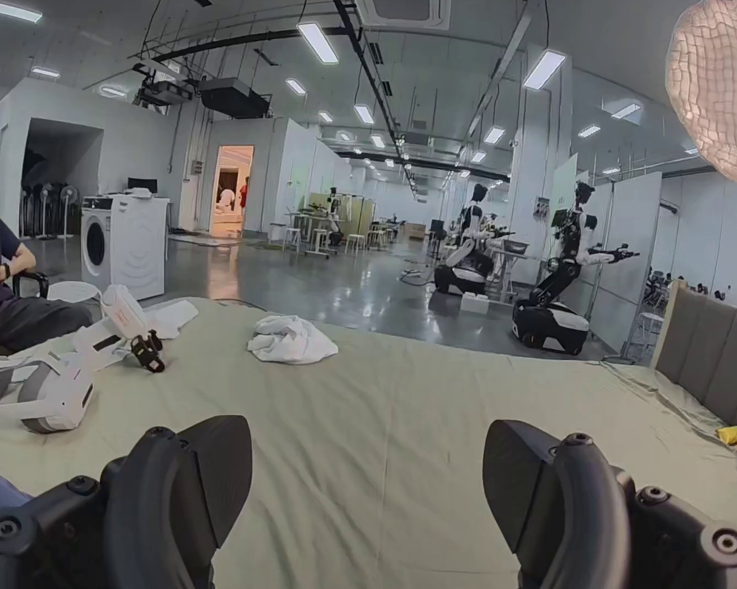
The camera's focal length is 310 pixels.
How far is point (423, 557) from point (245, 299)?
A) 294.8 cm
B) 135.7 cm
A) 294.8 cm
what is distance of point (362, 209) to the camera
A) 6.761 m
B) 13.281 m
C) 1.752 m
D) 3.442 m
A) 6.761 m
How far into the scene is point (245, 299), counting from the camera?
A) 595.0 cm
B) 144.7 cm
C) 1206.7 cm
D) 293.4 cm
D) 293.4 cm
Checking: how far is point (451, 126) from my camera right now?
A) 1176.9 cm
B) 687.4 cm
B) 687.4 cm
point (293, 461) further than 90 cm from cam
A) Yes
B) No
B) No
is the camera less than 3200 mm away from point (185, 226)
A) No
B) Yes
A) No
